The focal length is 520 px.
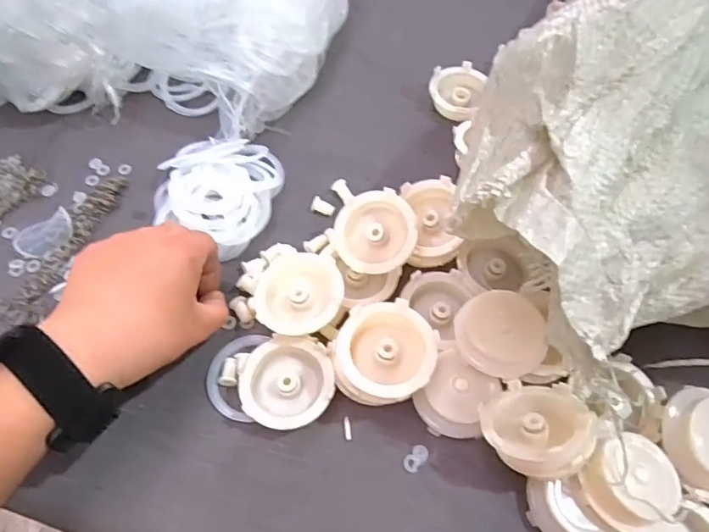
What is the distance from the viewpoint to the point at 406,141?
1.417ft

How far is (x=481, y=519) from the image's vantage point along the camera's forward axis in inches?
11.32

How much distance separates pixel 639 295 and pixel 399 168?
223 millimetres

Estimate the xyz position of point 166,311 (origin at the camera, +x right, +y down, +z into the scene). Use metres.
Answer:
(-0.095, 0.023, 0.264)

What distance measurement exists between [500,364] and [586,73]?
15.8 centimetres

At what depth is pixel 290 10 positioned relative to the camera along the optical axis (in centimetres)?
39.6

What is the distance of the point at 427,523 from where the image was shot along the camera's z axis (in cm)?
28.8

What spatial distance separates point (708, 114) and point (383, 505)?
0.28 m

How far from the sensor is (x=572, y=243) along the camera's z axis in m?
0.20

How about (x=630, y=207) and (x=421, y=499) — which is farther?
(x=421, y=499)

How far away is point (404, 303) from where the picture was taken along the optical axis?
0.30 metres

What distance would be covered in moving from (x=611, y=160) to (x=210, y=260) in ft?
0.74

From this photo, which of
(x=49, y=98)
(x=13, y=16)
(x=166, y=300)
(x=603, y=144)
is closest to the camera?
(x=603, y=144)

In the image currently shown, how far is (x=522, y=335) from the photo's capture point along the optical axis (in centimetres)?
30.2

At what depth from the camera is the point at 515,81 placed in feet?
0.88

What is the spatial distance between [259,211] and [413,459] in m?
0.19

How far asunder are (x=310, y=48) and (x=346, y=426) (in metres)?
0.29

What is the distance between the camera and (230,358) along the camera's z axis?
325mm

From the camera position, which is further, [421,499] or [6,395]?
[421,499]

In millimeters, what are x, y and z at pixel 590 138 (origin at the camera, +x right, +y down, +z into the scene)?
(98, -53, 217)

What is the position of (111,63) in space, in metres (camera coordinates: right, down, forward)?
(-0.186, -0.155, 0.399)

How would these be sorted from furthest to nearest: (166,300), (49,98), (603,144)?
(49,98) → (166,300) → (603,144)

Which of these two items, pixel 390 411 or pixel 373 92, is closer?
pixel 390 411
